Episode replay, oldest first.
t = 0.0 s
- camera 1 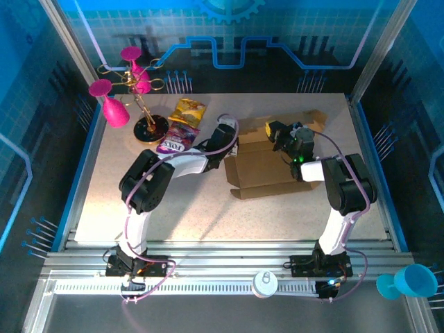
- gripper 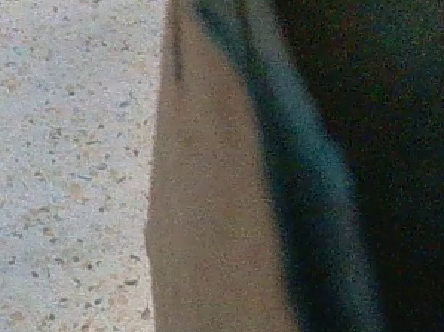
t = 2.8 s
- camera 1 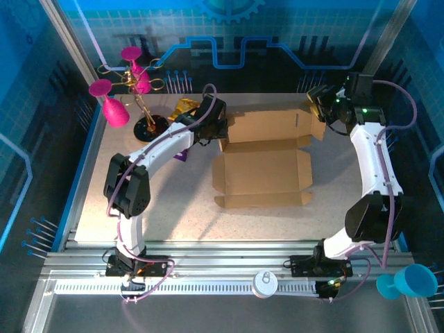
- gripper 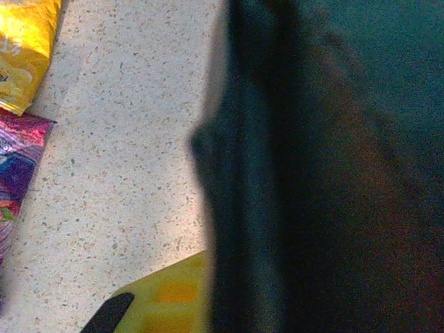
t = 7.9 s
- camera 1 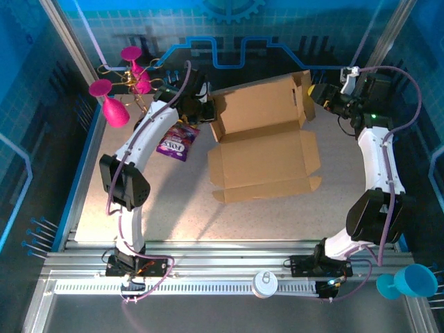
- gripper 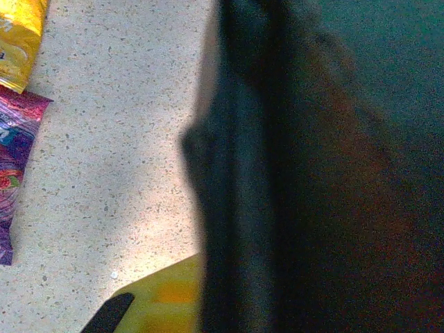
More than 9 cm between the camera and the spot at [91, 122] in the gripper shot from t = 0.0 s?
yes
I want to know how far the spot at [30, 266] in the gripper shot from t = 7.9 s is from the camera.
Around 25.7 cm.
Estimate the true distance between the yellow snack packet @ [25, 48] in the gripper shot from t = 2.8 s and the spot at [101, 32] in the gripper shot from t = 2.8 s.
Best guess: 6.8 cm.
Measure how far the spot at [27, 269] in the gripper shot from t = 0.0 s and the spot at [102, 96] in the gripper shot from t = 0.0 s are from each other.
Roughly 7.6 cm.
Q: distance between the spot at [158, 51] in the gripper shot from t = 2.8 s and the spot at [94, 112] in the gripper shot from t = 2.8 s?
I get 9.0 cm.
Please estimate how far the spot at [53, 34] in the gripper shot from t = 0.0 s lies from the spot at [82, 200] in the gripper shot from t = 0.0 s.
Straight line: 8.2 cm.
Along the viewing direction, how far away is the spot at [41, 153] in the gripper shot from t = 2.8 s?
23.4 cm, roughly.
